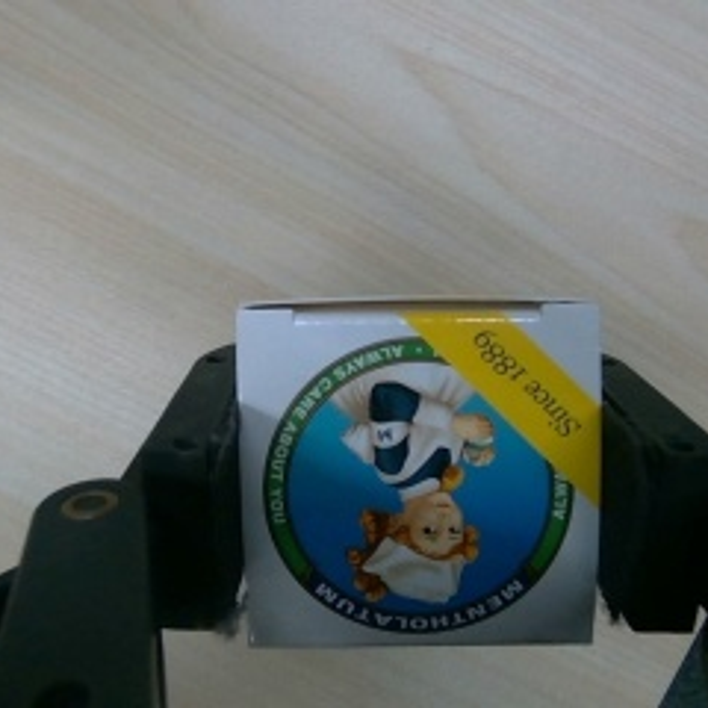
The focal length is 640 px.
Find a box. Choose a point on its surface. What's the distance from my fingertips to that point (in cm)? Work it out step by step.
Where the fingertips would meet: at (400, 390), depth: about 11.2 cm
Box: at (417, 405), depth: about 8.0 cm
Ahead = object depth - fingertip depth = 8.0 - 11.2 = -3.2 cm
Right of the fingertips: about 0.0 cm
Down from the fingertips: about 0.0 cm
Straight-line distance = sqrt(ahead^2 + right^2 + down^2) = sqrt((-3.2)^2 + 0.0^2 + 0.0^2) = 3.2 cm
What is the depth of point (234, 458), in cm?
8.0
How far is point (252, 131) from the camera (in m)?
0.168
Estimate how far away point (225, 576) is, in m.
0.076
